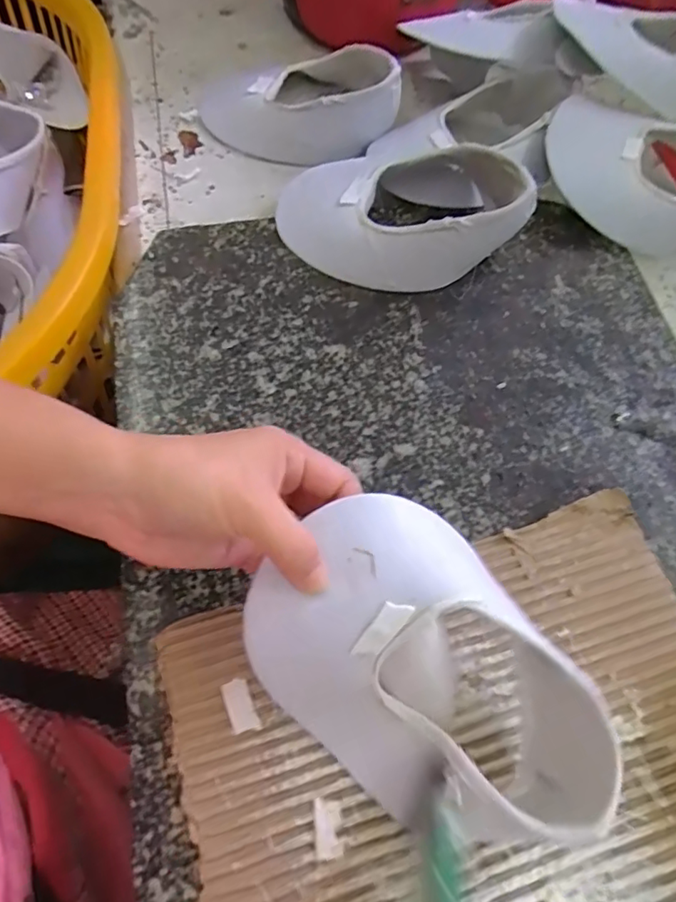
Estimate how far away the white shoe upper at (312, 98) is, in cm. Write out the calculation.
Edge pixels: (206, 129), (402, 81)
Actual size: about 16.9 cm
Size in the image = sqrt((402 - 206)^2 + (129 - 81)^2) = 202 px
Focal length: about 560 px
Depth = focal length * actual size / size in the image = 560 * 16.9 / 202 = 46.9 cm
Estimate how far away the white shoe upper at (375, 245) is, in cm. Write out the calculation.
Edge pixels: (277, 234), (536, 199)
Actual size: about 18.4 cm
Size in the image = sqrt((536 - 277)^2 + (234 - 199)^2) = 261 px
Depth = focal length * actual size / size in the image = 560 * 18.4 / 261 = 39.5 cm
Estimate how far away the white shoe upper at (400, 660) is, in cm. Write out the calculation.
Edge pixels: (304, 522), (609, 827)
Actual size: about 19.0 cm
Size in the image = sqrt((609 - 304)^2 + (827 - 522)^2) = 431 px
Depth = focal length * actual size / size in the image = 560 * 19.0 / 431 = 24.7 cm
